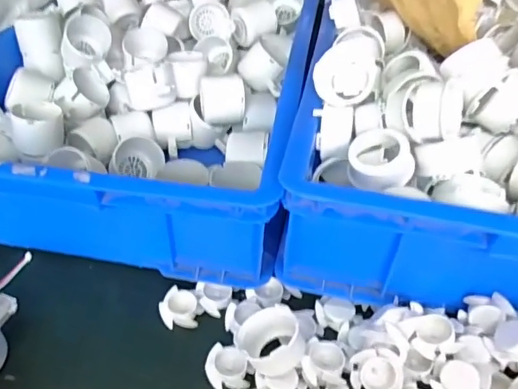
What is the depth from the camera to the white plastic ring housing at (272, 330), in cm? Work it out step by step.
Opposite edges: (256, 312), (291, 370)
Actual span parallel to the image plane ≈ 5.7 cm
Span in the image = sqrt((291 - 256)^2 + (370 - 312)^2) = 68 px
Focal length ≈ 500 px
Distance = focal length * actual span / span in the image = 500 * 5.7 / 68 = 41.9 cm
